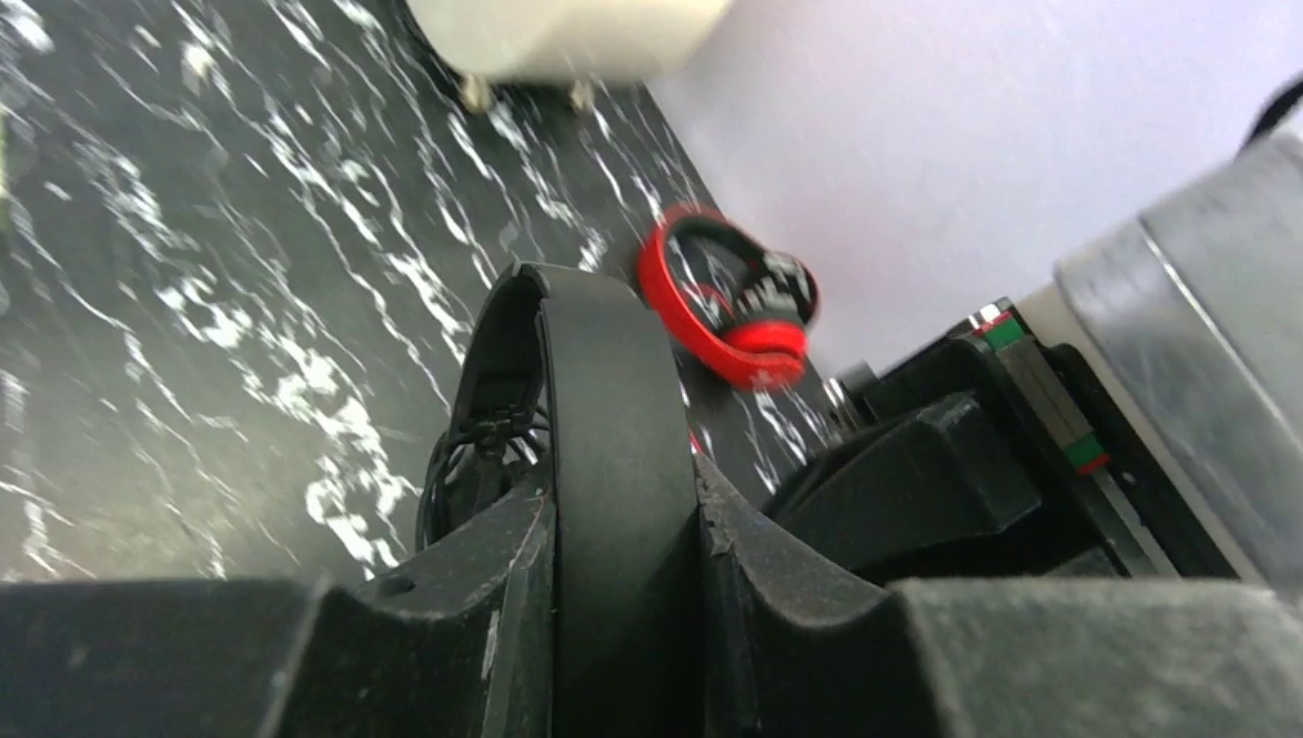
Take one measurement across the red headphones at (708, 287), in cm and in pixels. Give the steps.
Physical size ≈ 17.2 cm
Edges: (643, 248), (806, 346)
Size in the image = √((806 − 643)² + (346 − 248)²) = 190 px
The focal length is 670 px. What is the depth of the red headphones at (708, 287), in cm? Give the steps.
Distance from the camera = focal length × physical size ÷ size in the image = 670 × 17.2 ÷ 190 = 60.7 cm
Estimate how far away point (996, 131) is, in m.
0.60
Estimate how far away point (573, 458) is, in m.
0.11
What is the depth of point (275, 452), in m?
0.36
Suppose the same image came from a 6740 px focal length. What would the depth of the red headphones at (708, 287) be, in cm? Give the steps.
Distance from the camera = focal length × physical size ÷ size in the image = 6740 × 17.2 ÷ 190 = 610.1 cm
